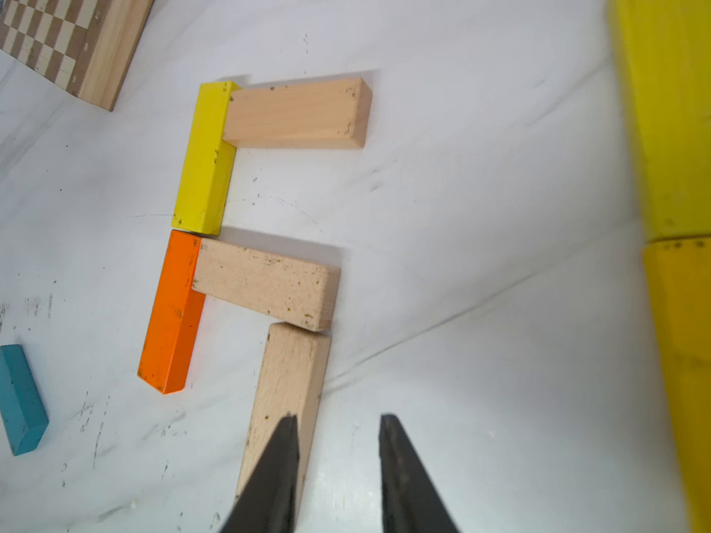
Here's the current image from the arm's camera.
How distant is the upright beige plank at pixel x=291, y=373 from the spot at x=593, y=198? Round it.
0.14 meters.
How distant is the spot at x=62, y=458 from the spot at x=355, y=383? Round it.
0.26 meters.
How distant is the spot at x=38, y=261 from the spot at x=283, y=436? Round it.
0.35 meters.
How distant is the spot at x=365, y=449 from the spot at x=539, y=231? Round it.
0.11 meters.
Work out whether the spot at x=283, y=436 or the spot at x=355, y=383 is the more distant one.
The spot at x=355, y=383.
